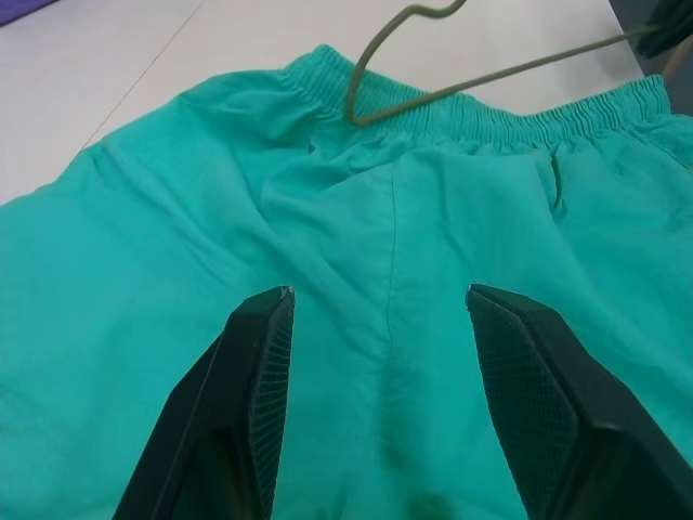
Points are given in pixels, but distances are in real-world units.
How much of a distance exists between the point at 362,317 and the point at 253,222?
7.0 centimetres

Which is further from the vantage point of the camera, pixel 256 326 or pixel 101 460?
pixel 101 460

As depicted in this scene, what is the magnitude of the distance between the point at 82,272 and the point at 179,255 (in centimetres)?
4.5

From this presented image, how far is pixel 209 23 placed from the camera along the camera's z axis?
1.308 ft

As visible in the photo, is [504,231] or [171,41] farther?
[171,41]

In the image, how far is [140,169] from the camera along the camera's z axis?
229 millimetres

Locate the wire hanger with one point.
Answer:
(509, 73)

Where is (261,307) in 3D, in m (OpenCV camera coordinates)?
(-0.017, 0.009, 0.085)

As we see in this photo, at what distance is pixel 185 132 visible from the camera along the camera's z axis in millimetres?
250

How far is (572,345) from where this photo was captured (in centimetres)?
7.0

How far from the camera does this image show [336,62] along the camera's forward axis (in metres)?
0.261

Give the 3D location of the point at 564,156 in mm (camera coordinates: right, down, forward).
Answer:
(119, -57, 230)

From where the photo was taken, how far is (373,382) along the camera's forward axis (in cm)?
16.0

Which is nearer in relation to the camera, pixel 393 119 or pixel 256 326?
pixel 256 326

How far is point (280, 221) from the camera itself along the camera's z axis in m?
0.202

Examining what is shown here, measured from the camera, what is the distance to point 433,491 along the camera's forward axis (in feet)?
0.454

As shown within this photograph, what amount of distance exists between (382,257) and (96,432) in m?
0.129

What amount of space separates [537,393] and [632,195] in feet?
0.606
